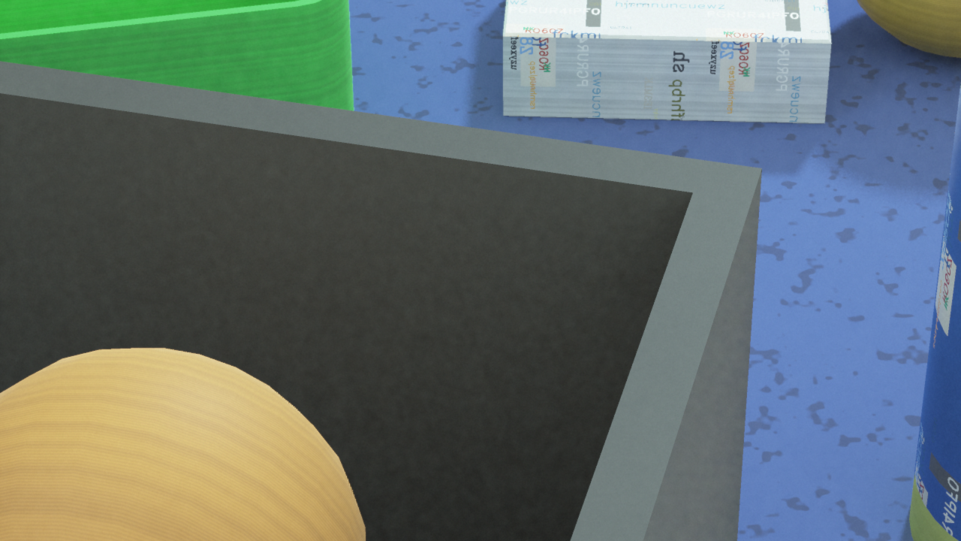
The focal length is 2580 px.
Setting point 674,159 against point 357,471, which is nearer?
point 674,159

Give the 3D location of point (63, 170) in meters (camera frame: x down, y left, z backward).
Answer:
(-0.021, 0.089, -0.553)

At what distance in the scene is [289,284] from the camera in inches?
21.84

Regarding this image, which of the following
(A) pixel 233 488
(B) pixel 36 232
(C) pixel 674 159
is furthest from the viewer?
(B) pixel 36 232

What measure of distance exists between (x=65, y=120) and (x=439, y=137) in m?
0.080

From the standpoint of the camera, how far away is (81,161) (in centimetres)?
55.0

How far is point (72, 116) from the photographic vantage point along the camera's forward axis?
1.782 feet

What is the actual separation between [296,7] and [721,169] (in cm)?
19.5

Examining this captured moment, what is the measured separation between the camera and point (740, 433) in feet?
1.817

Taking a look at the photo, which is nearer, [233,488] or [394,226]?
[233,488]

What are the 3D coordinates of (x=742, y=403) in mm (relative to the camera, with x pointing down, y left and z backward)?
(28, -56, -549)

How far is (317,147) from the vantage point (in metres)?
0.531

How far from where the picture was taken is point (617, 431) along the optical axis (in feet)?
1.492

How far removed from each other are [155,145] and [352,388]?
71 mm

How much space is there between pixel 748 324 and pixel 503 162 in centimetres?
6.3

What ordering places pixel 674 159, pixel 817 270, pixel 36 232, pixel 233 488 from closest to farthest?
pixel 233 488 → pixel 674 159 → pixel 36 232 → pixel 817 270

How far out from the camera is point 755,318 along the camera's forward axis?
676 millimetres

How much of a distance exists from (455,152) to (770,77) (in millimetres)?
234

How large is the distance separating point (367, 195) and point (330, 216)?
0.011 metres

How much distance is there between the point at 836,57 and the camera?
2.552ft

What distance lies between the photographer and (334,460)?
474 millimetres

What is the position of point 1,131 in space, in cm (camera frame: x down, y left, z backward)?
(-3.0, 10.2, -55.1)
